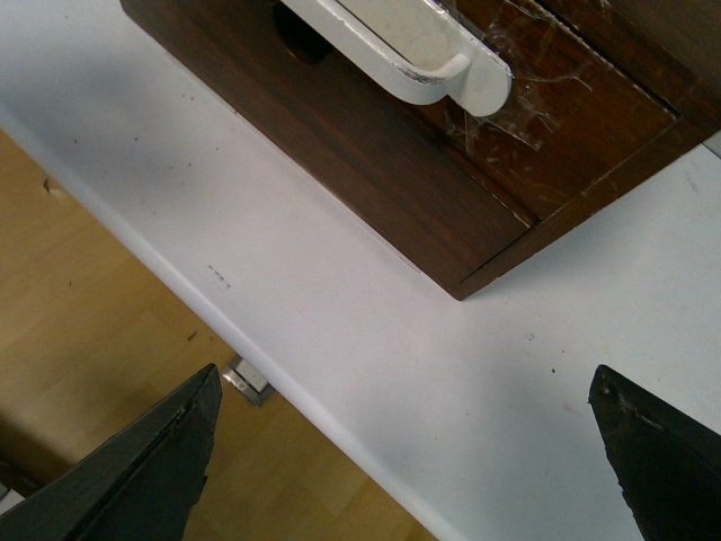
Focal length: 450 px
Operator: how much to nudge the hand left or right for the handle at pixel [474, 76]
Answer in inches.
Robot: right 1.6
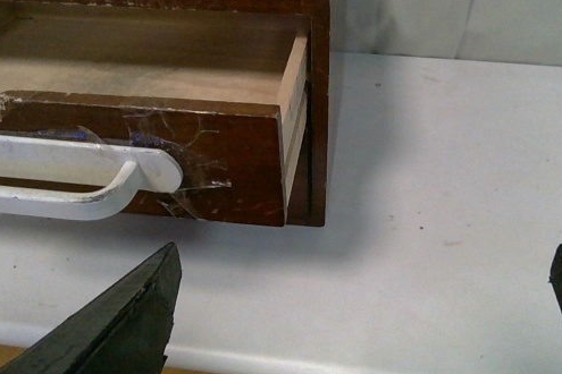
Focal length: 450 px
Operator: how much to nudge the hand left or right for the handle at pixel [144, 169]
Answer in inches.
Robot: left 3.8
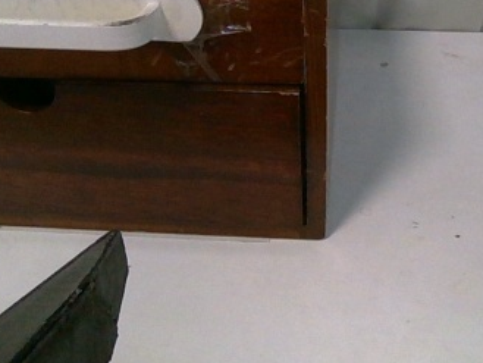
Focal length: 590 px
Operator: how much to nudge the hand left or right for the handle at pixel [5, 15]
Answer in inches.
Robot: left 6.6
